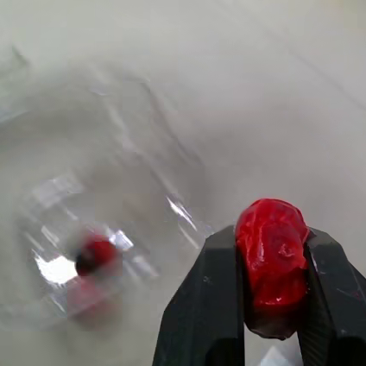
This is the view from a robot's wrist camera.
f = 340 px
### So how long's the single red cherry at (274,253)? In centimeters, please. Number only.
3.3

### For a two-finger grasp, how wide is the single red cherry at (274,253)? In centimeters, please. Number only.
1.3

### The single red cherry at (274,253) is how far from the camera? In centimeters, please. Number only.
7.2

